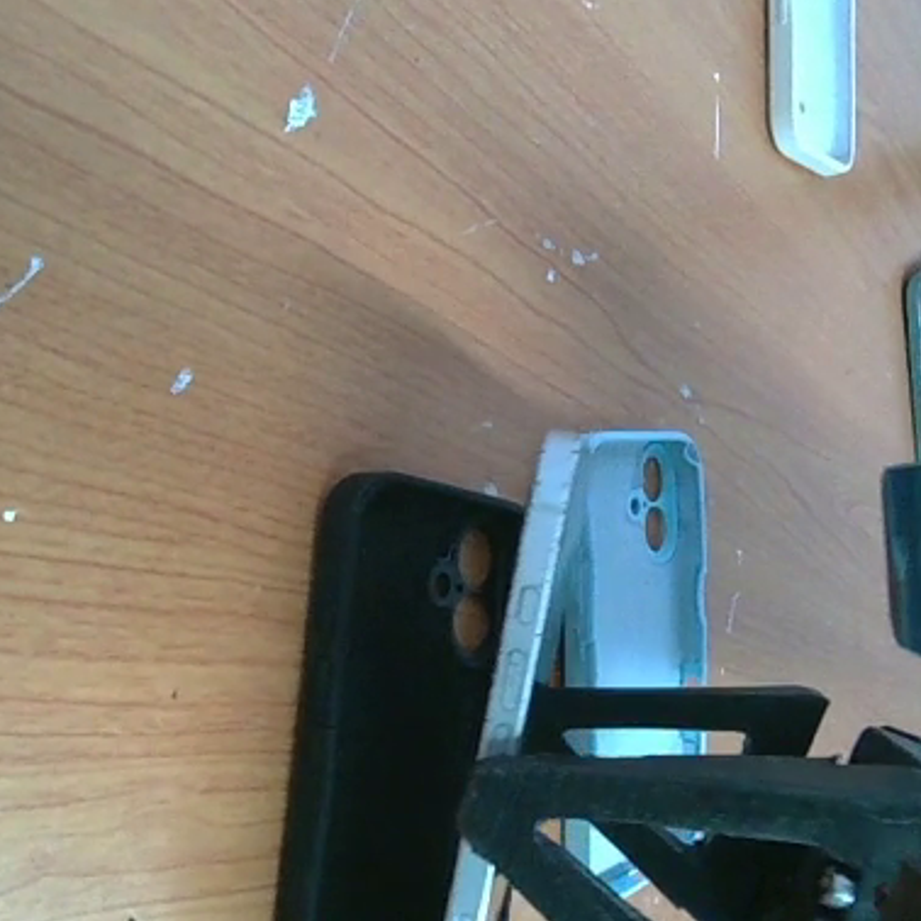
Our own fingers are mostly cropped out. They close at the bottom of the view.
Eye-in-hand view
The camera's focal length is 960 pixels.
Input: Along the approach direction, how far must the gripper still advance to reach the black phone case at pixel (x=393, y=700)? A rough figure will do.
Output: 12 centimetres in the pointing direction.
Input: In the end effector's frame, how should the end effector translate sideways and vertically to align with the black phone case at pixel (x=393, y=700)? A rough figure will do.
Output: You'd move 1 centimetre to the left and 5 centimetres down.
